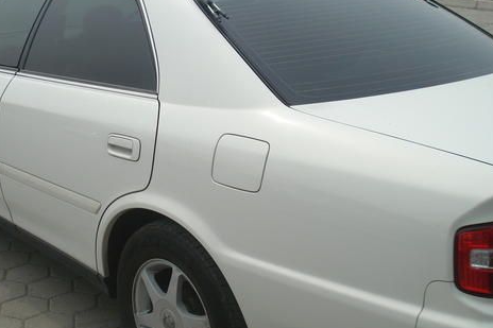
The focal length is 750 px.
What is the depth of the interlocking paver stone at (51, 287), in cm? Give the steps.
Endpoints: (28, 294), (69, 283)
Physical size ≈ 21.9 cm
Size in pixels = √((69 − 28)² + (294 − 283)²) = 42 px
Distance from the camera = focal length × physical size ÷ size in pixels = 750 × 21.9 ÷ 42 = 391.1 cm
